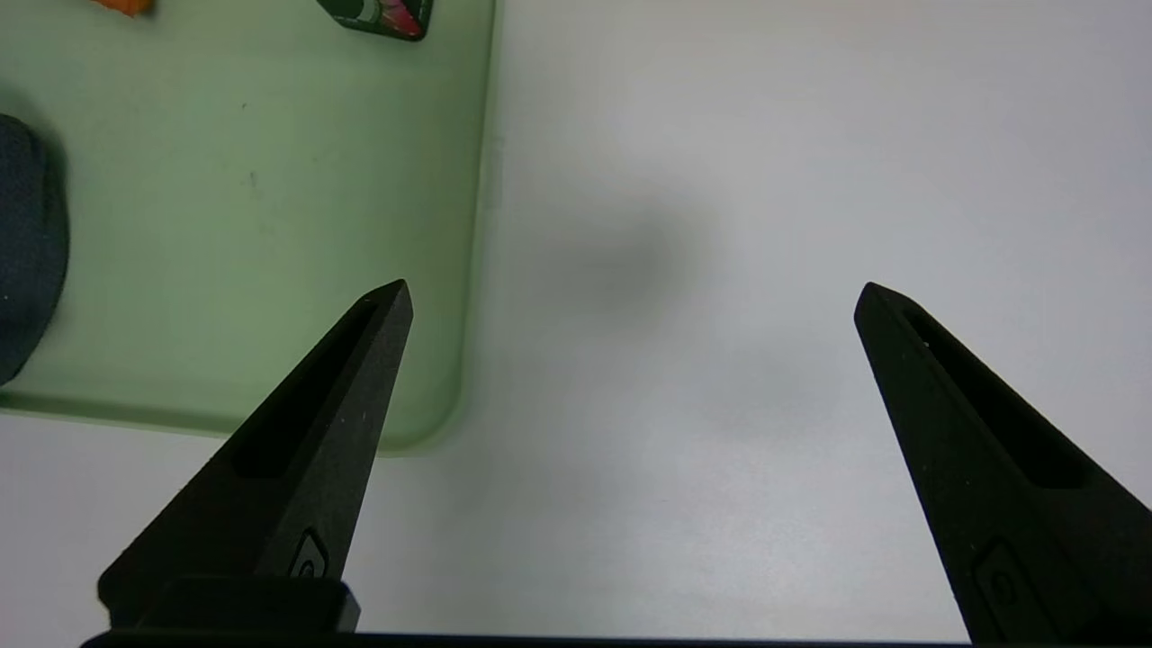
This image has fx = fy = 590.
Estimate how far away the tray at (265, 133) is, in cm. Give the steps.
Real span ≈ 18.7 cm
Edges: (70, 225), (473, 225)
Span in pixels = 473 - 70 = 403 px
Depth = focal length · real span / span in pixels = 590 · 18.7 / 403 = 27.4 cm
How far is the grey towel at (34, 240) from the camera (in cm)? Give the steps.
Real span ≈ 9.5 cm
Edges: (34, 134), (34, 349)
Span in pixels = 349 - 134 = 215 px
Depth = focal length · real span / span in pixels = 590 · 9.5 / 215 = 26.1 cm
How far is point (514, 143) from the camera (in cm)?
26.2
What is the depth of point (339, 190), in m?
0.262
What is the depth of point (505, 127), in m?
0.262
